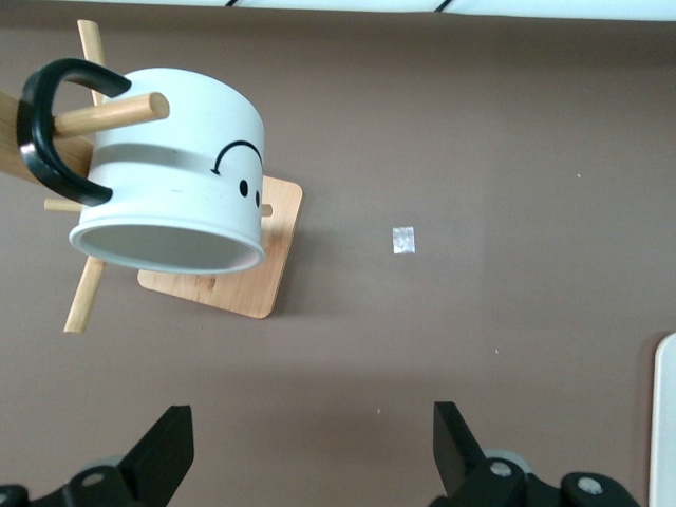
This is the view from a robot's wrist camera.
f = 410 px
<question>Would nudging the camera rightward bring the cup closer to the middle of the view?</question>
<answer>no</answer>
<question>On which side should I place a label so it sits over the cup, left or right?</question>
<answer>left</answer>
